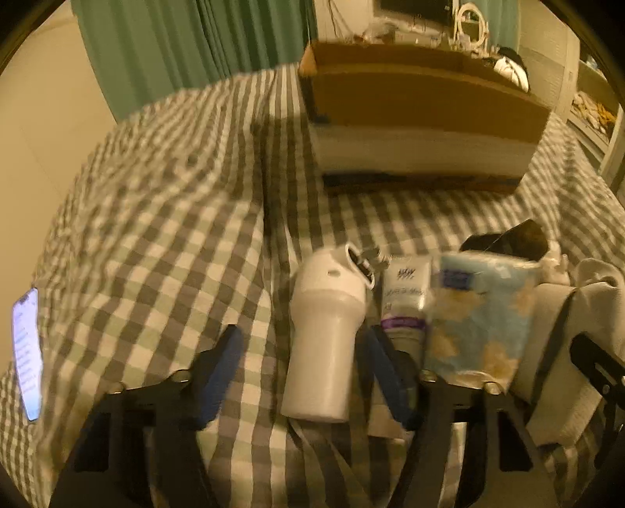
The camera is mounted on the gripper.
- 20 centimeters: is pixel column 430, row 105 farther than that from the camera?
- No
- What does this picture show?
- It shows a gripper's-eye view of a white bottle, a tube, a patterned packet and other small items on a checkered cloth in front of an open cardboard box.
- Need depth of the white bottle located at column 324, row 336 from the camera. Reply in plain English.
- 11.6 centimeters or so.
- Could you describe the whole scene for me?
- Dark gripper jaws reach over a rumpled checkered cloth, where a white bottle, a pale tube and a blue patterned packet lie among other items. An open cardboard box sits behind them, with green curtains and some household clutter in the background. A lit phone screen is visible at the left edge.
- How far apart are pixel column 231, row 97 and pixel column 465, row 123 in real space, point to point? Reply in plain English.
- 40.8 centimeters or so.
